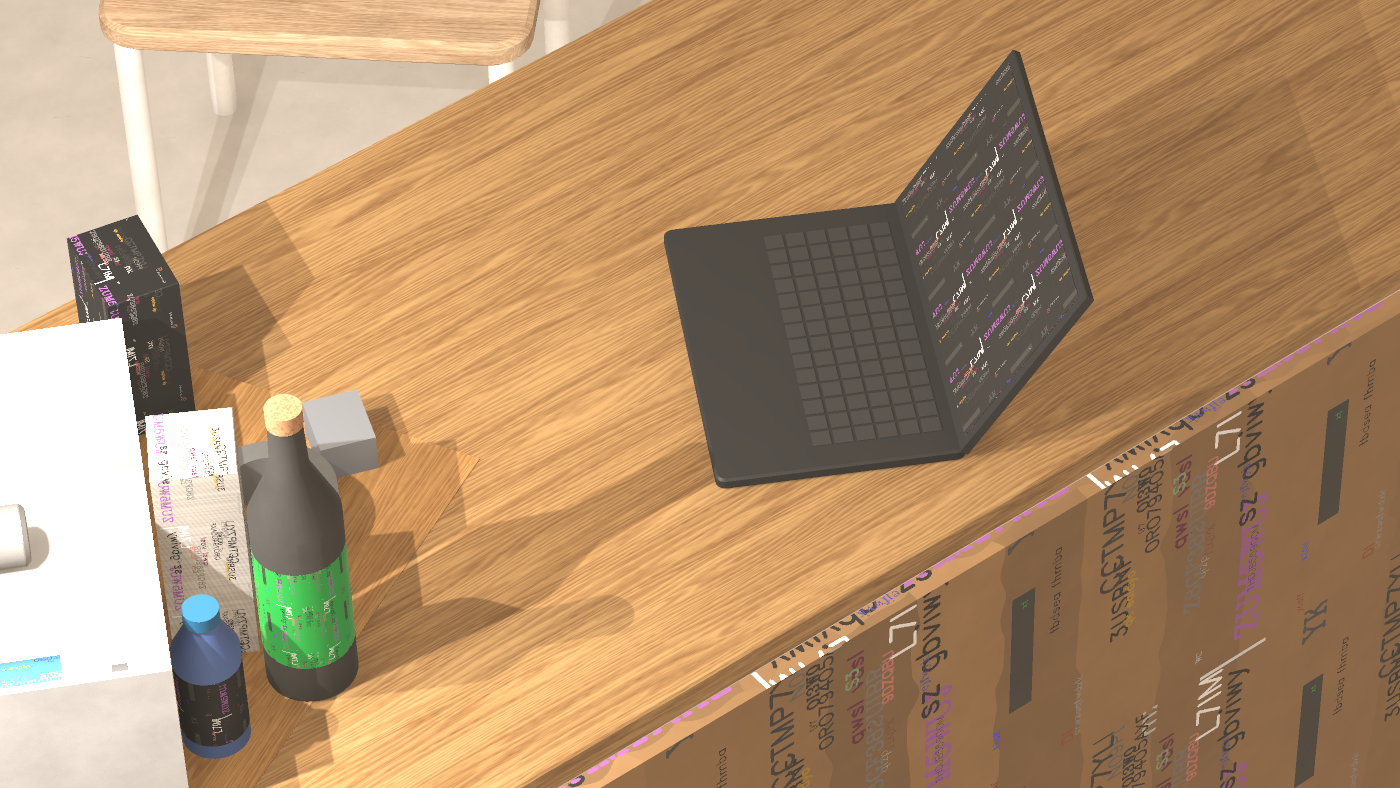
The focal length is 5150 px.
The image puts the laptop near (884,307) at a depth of 14.7 ft.
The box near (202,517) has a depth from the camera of 13.5 ft.
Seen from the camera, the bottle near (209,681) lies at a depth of 13.4 ft.
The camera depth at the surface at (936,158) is 14.9 ft.
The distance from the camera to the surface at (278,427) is 13.1 ft.
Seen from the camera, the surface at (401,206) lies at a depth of 15.1 ft.
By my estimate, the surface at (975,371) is 14.3 ft from the camera.
